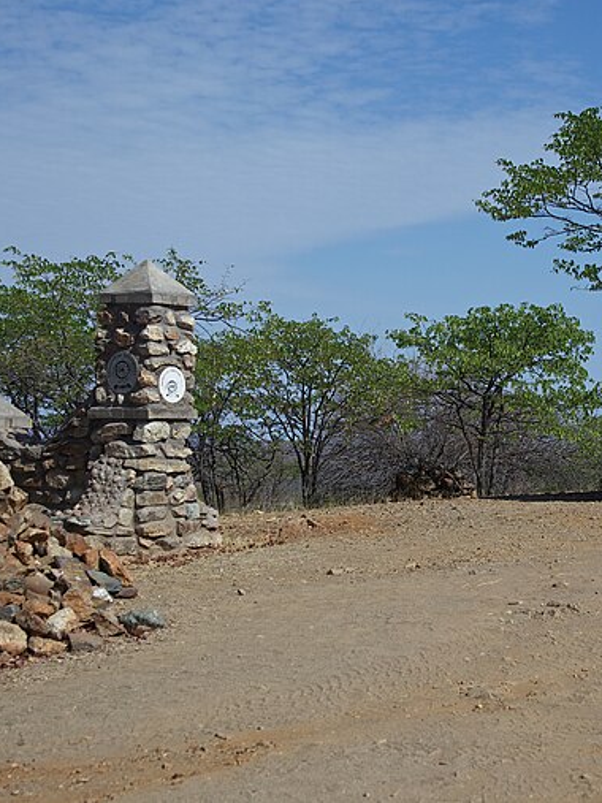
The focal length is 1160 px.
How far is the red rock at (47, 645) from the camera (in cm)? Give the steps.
Endpoints: (27, 645), (66, 647)
Physical span ≈ 22.9 cm
Span in the image = √((66 - 27)² + (647 - 645)²) = 39 px
Depth = focal length × physical span / span in the image = 1160 × 22.9 / 39 = 681.1 cm
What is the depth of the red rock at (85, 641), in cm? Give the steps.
Endpoints: (67, 641), (103, 641)
Physical span ≈ 21.1 cm
Span in the image = 103 - 67 = 36 px
Depth = focal length × physical span / span in the image = 1160 × 21.1 / 36 = 679.9 cm
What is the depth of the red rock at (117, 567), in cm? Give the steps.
Endpoints: (100, 548), (126, 587)
Physical span ≈ 36.2 cm
Span in the image = √((126 - 100)² + (587 - 548)²) = 47 px
Depth = focal length × physical span / span in the image = 1160 × 36.2 / 47 = 893.4 cm
